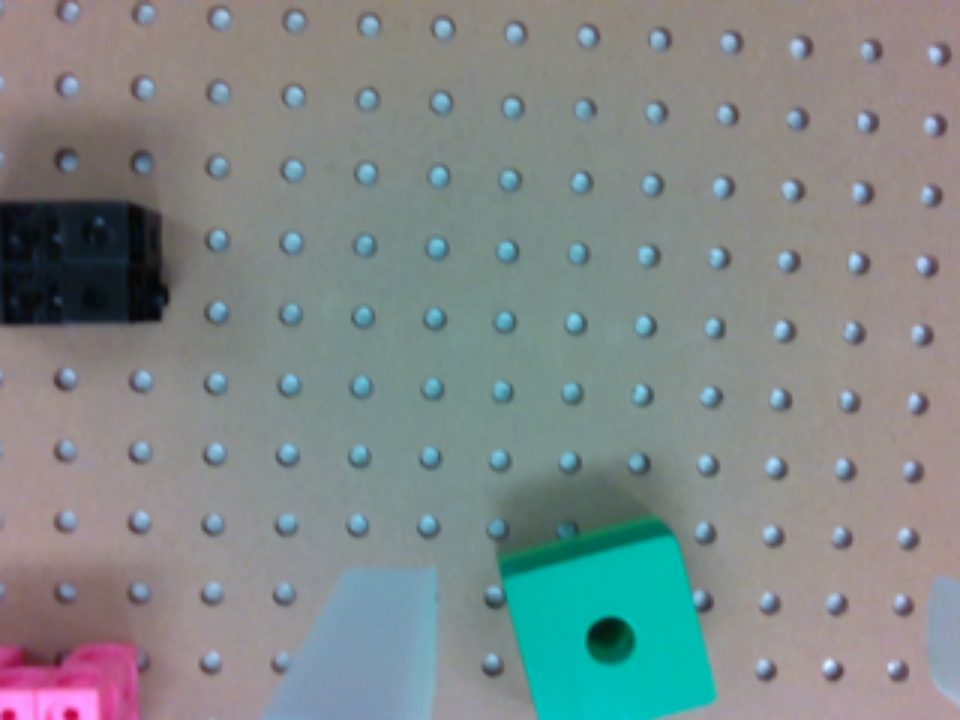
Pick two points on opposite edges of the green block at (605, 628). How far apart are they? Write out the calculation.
Real span: about 5.9 cm
Endpoints: (520, 650), (692, 607)
Apparent span = sqrt((692 - 520)^2 + (650 - 607)^2) = 177 px
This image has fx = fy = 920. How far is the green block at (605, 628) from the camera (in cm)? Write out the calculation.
Distance = focal length * real span / apparent span = 920 * 5.9 / 177 = 30.7 cm
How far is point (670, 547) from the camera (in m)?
0.31
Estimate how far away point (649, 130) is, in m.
0.33
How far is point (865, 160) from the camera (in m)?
0.33
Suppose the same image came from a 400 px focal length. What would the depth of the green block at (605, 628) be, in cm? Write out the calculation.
Distance = focal length * real span / apparent span = 400 * 5.9 / 177 = 13.3 cm
